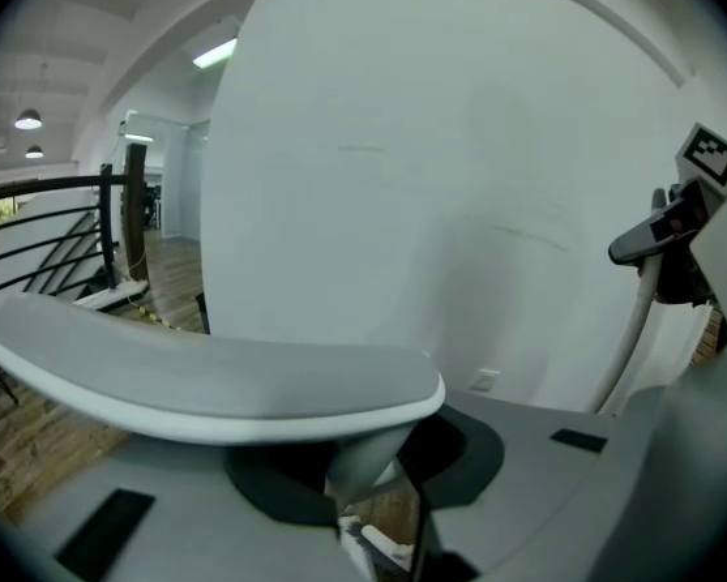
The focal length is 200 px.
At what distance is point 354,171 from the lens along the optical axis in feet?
1.731

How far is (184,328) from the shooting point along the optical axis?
1.059 m

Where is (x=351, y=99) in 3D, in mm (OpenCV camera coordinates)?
(-34, -581, 450)

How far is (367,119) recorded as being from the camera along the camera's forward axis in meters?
0.465

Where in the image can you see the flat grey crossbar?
(216, 382)

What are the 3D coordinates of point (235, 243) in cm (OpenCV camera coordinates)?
(-51.8, -19.0, 70.1)

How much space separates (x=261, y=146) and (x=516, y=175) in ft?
2.720

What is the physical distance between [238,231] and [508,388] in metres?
1.235

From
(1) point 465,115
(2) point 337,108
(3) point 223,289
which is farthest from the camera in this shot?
(3) point 223,289

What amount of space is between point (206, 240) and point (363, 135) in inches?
31.05

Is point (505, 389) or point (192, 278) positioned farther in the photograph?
point (192, 278)

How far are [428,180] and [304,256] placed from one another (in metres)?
0.459

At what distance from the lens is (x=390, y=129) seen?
46.4 cm

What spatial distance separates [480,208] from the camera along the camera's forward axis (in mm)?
484

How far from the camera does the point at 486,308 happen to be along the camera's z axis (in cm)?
56.9

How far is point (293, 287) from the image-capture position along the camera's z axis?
0.702 metres

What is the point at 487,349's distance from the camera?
1.995 feet
